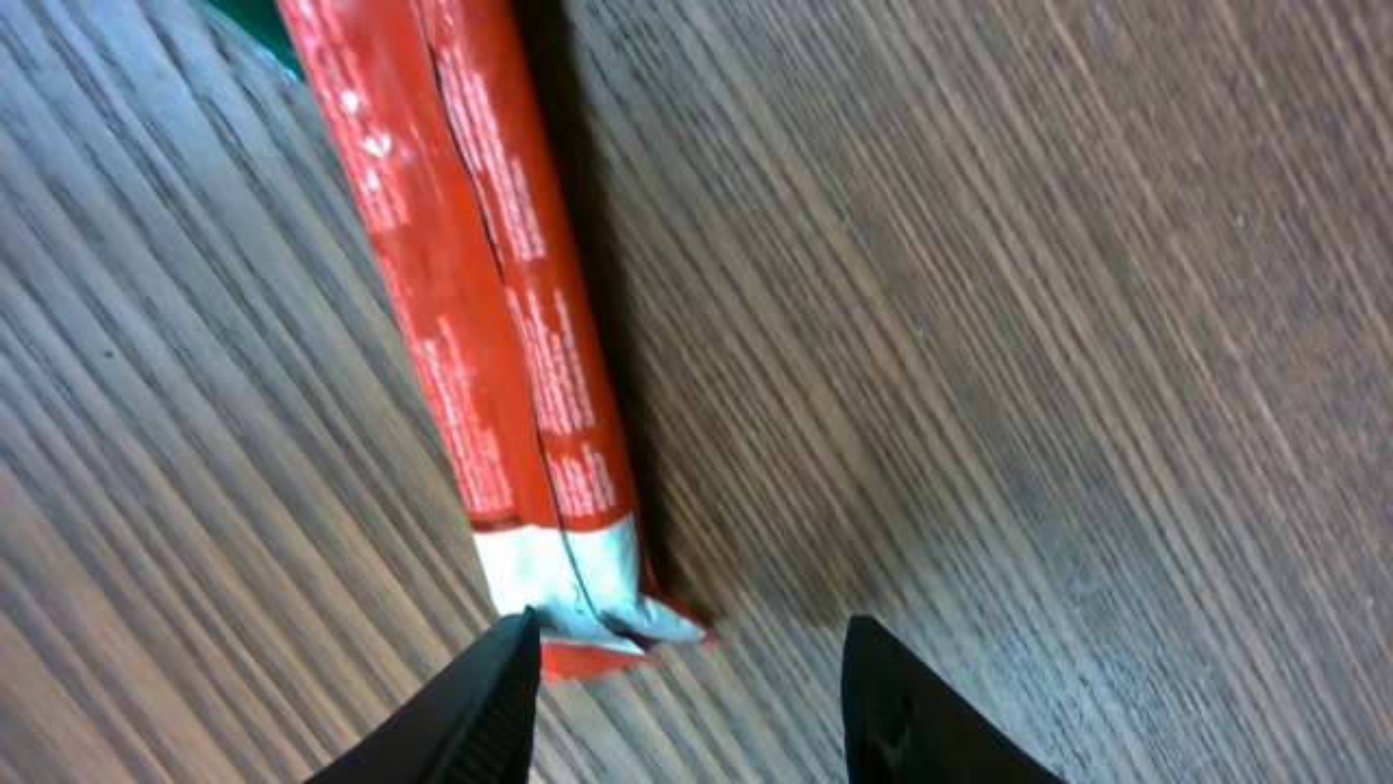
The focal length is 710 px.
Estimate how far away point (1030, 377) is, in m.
0.09
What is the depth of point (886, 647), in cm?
8.1
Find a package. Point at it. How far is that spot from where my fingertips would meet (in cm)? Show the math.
Where the fingertips would meet: pixel (688, 649), depth ≈ 9.5 cm
Package: pixel (414, 64), depth ≈ 8.4 cm
Forward = object depth − fingertip depth = 8.4 − 9.5 = -1.1 cm
Right of the fingertips ≈ -3.3 cm
Down from the fingertips ≈ -7.4 cm
Straight-line distance = √(forward² + right² + down²) = √((-1.1)² + (-3.3)² + (-7.4)²) = 8.2 cm
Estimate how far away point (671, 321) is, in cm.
9.7
